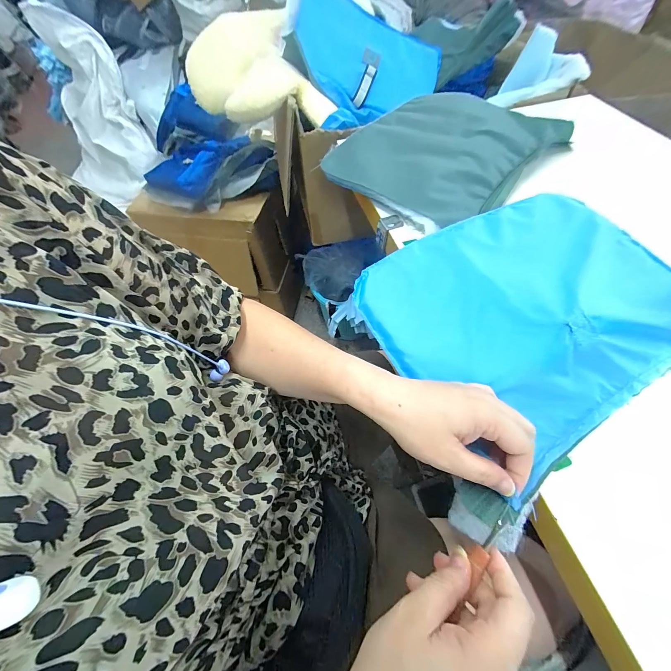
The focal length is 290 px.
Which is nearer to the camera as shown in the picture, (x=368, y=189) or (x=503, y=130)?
(x=368, y=189)

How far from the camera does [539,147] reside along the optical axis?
459 mm

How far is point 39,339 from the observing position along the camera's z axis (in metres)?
0.151

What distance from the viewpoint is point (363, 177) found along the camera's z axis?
414mm

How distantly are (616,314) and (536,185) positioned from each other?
0.270m

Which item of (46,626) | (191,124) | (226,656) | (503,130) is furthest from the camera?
(191,124)

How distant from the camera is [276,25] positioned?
1.887 ft

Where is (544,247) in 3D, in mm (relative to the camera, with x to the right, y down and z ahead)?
(233, -98, 325)

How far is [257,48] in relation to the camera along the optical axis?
618 mm

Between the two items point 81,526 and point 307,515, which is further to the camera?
point 307,515

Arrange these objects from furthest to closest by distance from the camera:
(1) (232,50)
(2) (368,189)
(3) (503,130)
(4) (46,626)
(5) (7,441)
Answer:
(1) (232,50) → (3) (503,130) → (2) (368,189) → (5) (7,441) → (4) (46,626)

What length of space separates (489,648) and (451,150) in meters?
0.535

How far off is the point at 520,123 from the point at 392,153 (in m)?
0.229

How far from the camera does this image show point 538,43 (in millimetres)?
543

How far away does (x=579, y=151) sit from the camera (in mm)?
483

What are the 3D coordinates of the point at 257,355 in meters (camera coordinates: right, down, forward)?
(-0.079, 0.020, 0.296)

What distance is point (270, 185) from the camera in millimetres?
830

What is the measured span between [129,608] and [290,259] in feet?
3.223

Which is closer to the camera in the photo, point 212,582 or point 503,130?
point 212,582

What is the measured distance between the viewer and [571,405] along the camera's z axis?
25.0 cm

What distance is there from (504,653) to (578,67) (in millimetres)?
856

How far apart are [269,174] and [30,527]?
0.884m

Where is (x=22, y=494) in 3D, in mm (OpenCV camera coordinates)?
(-140, 71, 130)
